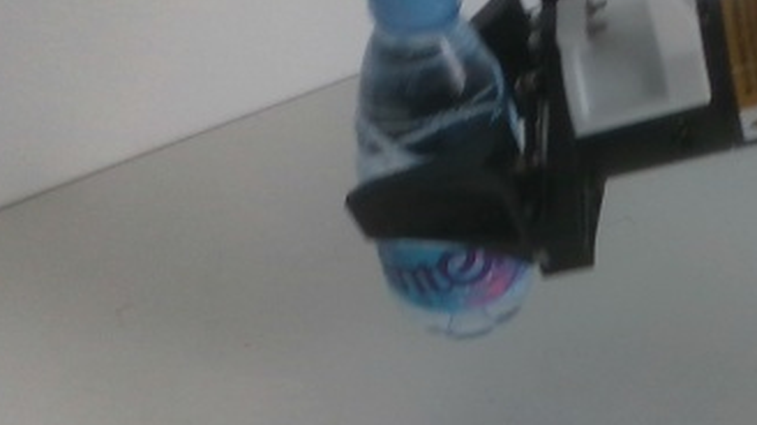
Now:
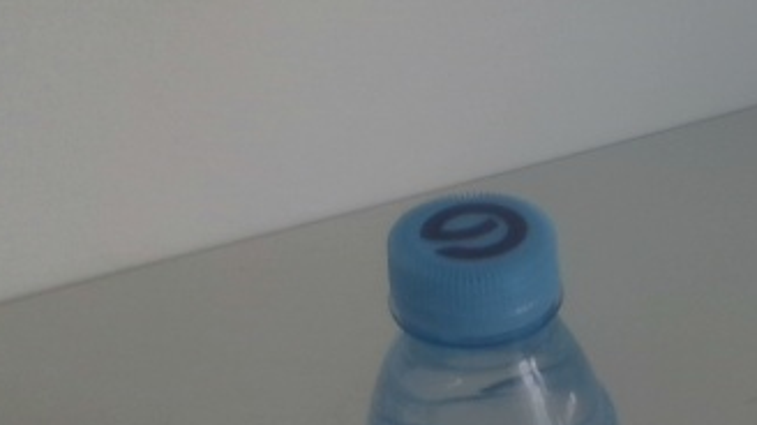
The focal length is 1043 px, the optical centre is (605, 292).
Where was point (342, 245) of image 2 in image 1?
[297, 125]
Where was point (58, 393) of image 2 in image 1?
[120, 261]
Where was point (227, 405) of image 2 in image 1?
[243, 260]
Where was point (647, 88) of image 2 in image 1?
out of view
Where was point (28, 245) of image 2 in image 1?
[64, 150]
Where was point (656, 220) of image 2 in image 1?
hidden
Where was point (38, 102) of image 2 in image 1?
[59, 48]
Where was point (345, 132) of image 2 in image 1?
[286, 37]
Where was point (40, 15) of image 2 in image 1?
out of view
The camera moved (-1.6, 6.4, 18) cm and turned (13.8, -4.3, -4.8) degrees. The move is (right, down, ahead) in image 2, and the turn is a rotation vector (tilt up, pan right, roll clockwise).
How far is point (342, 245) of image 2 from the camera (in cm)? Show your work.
Match in image 1: (297, 125)
Lens distortion: small
Corrected for the turn = (297, 125) rotated by (-13.8, 4.3, 4.8) degrees = (388, 357)
Shift in y = 357 - 245 = 112 px
Pixels from centre = 357 - 292 = 65 px
Depth = (focal length * move down - pixels from centre * move ahead) / shift = (1043 * 6.4 - 65 * 18) / 112 = (6675.2 - 1170) / 112 = 5505.2 / 112 = 49.2 cm
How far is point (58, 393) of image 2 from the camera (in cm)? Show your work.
Match in image 1: (120, 261)
Lens distortion: small
Corrected for the turn = (120, 261) rotated by (-13.8, 4.3, 4.8) degrees = (199, 475)
Shift in x = 199 - 58 = 141 px
Pixels from centre = 199 - 605 = -406 px
Depth = (focal length * move right - pixels from centre * move ahead) / shift = (1043 * (-1.6) - (-406) * 18) / 141 = (-1668.8 - (-7308)) / 141 = 5639.2 / 141 = 40.0 cm
